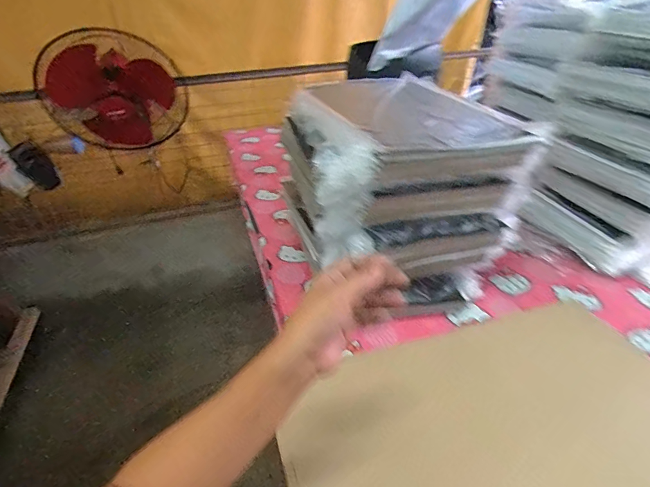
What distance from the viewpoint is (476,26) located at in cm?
217.7

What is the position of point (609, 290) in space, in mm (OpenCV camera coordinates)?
(608, 101, 850)

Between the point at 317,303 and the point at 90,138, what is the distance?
4.681 feet

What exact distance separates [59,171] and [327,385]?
1.50m

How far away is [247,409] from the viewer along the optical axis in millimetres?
325

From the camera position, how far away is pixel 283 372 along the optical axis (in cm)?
32.0

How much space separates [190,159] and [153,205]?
0.32 meters

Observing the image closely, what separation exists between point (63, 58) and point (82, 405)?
107.6 cm

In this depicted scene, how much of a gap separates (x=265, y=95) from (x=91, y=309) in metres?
1.21

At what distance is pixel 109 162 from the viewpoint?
1517mm

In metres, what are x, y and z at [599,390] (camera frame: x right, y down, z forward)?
(0.432, 0.233, 0.626)

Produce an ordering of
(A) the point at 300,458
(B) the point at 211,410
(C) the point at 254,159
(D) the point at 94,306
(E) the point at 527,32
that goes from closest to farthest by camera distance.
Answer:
(B) the point at 211,410 → (A) the point at 300,458 → (E) the point at 527,32 → (C) the point at 254,159 → (D) the point at 94,306

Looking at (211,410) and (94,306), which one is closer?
(211,410)

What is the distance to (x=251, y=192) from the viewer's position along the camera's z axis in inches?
47.59

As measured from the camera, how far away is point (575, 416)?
61.9 cm

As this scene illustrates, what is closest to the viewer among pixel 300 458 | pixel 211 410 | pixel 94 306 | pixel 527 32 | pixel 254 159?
pixel 211 410

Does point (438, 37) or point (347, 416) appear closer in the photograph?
point (347, 416)

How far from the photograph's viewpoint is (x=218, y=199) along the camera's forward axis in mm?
1901

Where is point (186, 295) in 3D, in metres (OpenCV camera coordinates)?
(-0.732, 0.277, 1.990)

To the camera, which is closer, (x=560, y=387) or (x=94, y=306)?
(x=560, y=387)

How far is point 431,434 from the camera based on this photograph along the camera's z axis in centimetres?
60.7

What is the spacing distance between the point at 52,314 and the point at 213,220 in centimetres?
75.9

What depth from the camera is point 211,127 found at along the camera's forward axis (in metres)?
1.64
